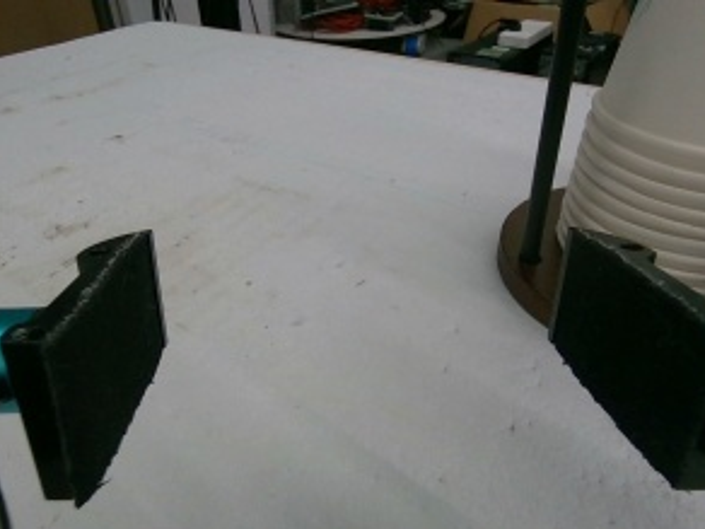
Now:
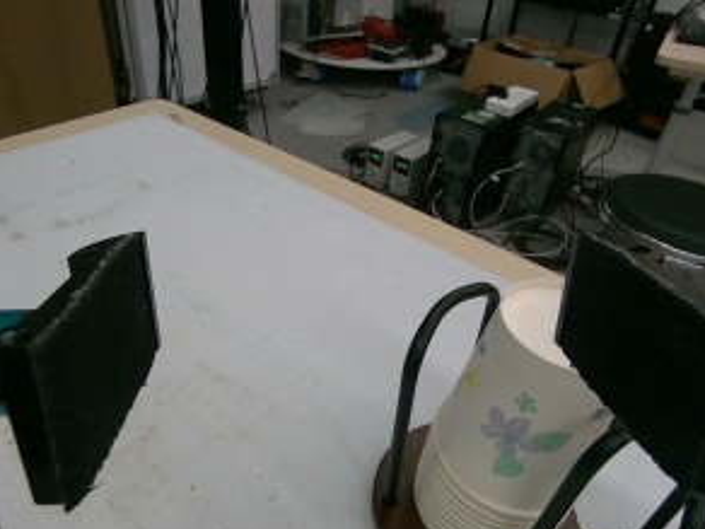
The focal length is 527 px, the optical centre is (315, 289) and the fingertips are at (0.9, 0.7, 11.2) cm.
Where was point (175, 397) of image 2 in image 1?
[211, 208]
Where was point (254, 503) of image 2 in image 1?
[338, 290]
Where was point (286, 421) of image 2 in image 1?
[360, 216]
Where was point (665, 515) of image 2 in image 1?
out of view
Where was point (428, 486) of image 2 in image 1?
[597, 200]
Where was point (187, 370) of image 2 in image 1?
[223, 186]
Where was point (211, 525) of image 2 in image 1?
[282, 315]
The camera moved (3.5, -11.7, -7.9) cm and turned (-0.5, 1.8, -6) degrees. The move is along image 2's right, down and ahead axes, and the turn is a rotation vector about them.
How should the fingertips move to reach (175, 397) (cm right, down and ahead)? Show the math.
In image 1: (211, 208)
Lens distortion: small
With the camera's turn undone = (211, 208) rotated by (0.5, -1.8, 6) degrees = (203, 191)
Disparity in y = 191 - 397 = -206 px
Pixels from centre = 191 - 289 = -98 px
Depth = (focal length * move down - pixels from centre * move ahead) / disparity = (527 * (-11.7) - (-98) * (-7.9)) / (-206) = (-6165.9 - 774.2) / (-206) = -6940.1 / (-206) = 33.7 cm
Right of the camera = (x - centre x) * depth / focal length = (175 - 315) * 33.7 / 527 = -9.0 cm
Down from the camera = (y - centre y) * depth / focal length = (397 - 289) * 33.7 / 527 = 6.9 cm
From the fingertips = (right, down, depth) - fingertips = (-9.0, 6.9, 33.7) - (0.9, 0.7, 11.2) = (-9.9, 6.2, 22.5) cm
Between the fingers? no
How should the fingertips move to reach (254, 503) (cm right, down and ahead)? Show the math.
In image 1: (338, 290)
Lens distortion: small
With the camera's turn undone = (338, 290) rotated by (0.5, -1.8, 6) degrees = (321, 287)
Disparity in y = 287 - 503 = -216 px
Pixels from centre = 287 - 289 = -2 px
Depth = (focal length * move down - pixels from centre * move ahead) / disparity = (527 * (-11.7) - (-2) * (-7.9)) / (-216) = (-6165.9 - 15.8) / (-216) = -6181.7 / (-216) = 28.6 cm
Right of the camera: about -3.4 cm
Down from the camera: about 11.8 cm
From the fingertips = (right, down, depth) - fingertips = (-3.4, 11.8, 28.6) - (0.9, 0.7, 11.2) = (-4.3, 11.1, 17.4) cm
Between the fingers? no
